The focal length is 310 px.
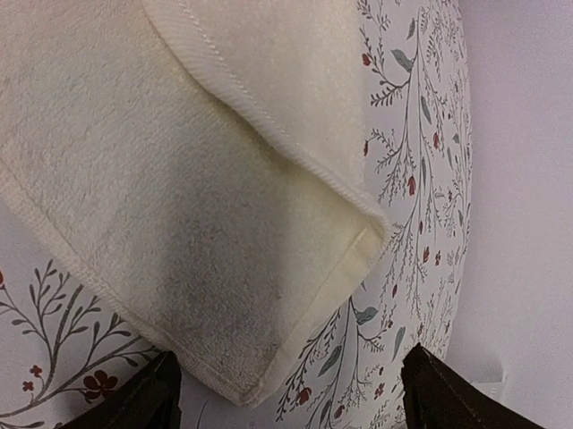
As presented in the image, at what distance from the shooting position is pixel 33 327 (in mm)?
62

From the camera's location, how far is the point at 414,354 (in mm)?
87

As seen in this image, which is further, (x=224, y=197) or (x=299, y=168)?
(x=299, y=168)

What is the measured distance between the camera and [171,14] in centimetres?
8.4

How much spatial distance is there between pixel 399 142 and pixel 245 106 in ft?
0.447

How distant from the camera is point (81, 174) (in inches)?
2.83

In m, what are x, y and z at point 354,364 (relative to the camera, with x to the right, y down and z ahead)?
(0.045, 0.101, 0.183)

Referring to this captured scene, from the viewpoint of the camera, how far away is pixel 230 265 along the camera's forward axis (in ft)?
0.364

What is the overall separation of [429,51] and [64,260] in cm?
31.9

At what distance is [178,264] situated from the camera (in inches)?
3.78

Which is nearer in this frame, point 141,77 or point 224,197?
point 141,77

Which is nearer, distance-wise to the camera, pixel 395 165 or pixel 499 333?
pixel 395 165

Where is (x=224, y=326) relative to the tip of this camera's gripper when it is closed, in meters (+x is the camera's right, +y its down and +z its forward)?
(-0.026, -0.008, 0.017)

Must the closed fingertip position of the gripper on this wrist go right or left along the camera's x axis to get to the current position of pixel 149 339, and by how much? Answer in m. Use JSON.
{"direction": "left", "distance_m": 0.048}

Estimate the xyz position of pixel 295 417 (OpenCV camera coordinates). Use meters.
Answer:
(0.004, 0.116, 0.146)

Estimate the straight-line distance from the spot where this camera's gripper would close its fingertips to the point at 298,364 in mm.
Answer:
55

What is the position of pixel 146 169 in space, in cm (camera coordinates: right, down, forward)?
(-4.3, -1.3, 8.6)

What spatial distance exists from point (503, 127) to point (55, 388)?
52.2 cm

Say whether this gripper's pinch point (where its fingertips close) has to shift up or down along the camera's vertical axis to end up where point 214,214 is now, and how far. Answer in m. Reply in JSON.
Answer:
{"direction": "up", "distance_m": 0.052}

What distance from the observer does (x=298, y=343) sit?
14.1cm

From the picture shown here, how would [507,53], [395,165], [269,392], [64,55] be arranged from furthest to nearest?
[507,53]
[395,165]
[269,392]
[64,55]

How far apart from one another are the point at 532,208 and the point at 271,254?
0.404 m

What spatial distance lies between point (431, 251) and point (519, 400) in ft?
1.072

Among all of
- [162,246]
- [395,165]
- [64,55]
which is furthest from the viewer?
[395,165]

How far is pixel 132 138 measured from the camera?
0.269 feet

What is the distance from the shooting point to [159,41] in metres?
0.083

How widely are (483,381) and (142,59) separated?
53.7cm
